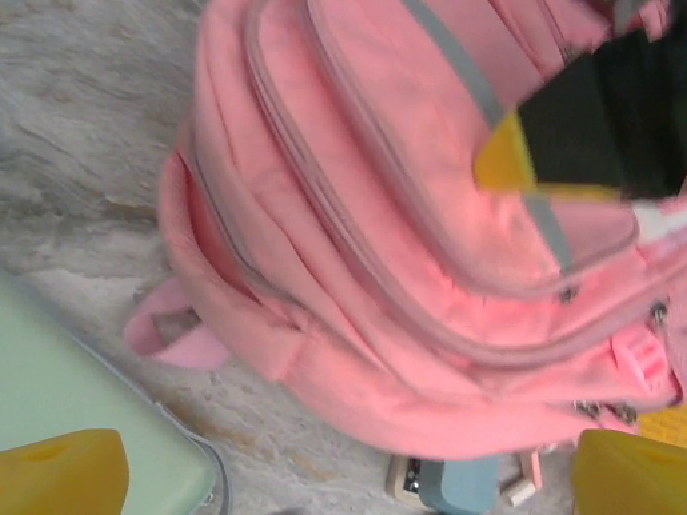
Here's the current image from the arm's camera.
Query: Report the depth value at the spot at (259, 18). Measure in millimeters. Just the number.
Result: 250
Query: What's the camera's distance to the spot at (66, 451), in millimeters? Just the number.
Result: 79
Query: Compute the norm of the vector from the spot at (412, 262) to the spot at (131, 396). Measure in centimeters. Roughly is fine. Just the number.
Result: 15
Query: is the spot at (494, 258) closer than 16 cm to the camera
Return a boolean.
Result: False
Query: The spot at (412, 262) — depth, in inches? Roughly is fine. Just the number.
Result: 10
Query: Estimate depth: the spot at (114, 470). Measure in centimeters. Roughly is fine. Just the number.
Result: 9
